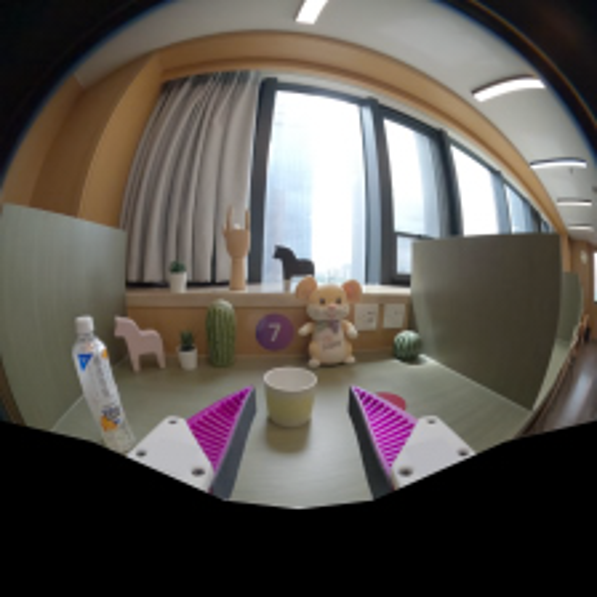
width of the white cup at (289, 398)?
(a) 0.124m
(b) 0.077m
(c) 0.047m
(b)
depth of the cactus at (222, 329)
(a) 1.025m
(b) 0.593m
(b)
Which one is deeper in the image, the toy horse at (139, 342) or the white cup at (289, 398)?
(a) the toy horse
(b) the white cup
(a)
